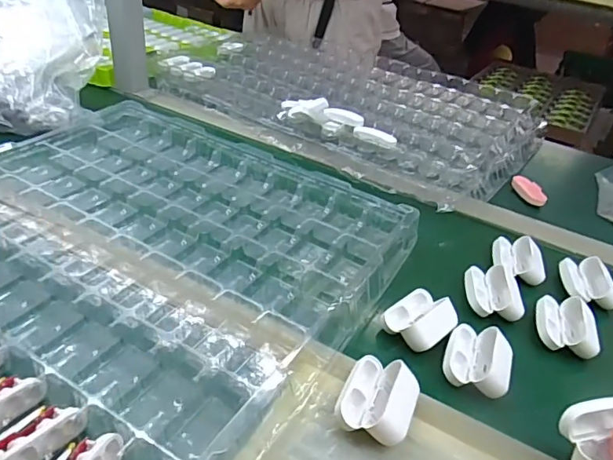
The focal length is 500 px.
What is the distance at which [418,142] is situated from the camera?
735 millimetres

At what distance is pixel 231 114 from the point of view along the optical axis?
0.804 metres

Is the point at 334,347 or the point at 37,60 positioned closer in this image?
the point at 334,347

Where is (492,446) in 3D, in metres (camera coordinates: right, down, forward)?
(0.142, 0.165, 0.380)

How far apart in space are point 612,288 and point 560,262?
5.8cm

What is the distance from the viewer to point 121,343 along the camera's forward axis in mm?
410

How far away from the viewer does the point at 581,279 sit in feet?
1.781

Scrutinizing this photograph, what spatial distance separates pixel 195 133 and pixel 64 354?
372mm

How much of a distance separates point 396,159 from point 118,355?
0.443 meters

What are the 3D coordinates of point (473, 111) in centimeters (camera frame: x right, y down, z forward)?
(28.6, -20.3, 85.2)

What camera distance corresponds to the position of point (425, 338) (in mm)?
446

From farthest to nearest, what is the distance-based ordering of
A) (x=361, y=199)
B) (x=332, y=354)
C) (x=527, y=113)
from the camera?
1. (x=527, y=113)
2. (x=361, y=199)
3. (x=332, y=354)

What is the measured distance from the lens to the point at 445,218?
2.083ft

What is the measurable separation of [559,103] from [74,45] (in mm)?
1760

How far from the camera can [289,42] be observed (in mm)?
1066

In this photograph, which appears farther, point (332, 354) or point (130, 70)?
point (130, 70)

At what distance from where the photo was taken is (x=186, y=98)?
2.784 feet

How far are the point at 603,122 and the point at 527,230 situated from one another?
6.621ft

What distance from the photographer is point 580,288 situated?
528 mm

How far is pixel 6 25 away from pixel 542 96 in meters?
1.808

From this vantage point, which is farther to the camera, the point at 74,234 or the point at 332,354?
the point at 74,234

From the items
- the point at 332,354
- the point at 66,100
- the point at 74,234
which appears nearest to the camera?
the point at 332,354

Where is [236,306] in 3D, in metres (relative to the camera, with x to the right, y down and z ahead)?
(-0.064, 0.070, 0.454)
